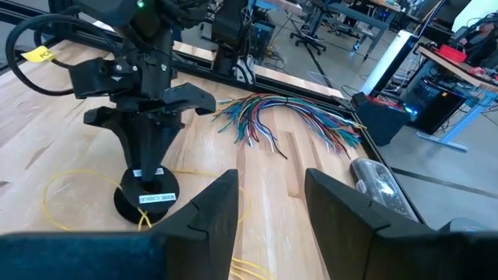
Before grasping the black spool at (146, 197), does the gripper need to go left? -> yes
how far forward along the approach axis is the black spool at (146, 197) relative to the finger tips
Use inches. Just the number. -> 5.4
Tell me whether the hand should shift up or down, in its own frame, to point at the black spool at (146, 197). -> down
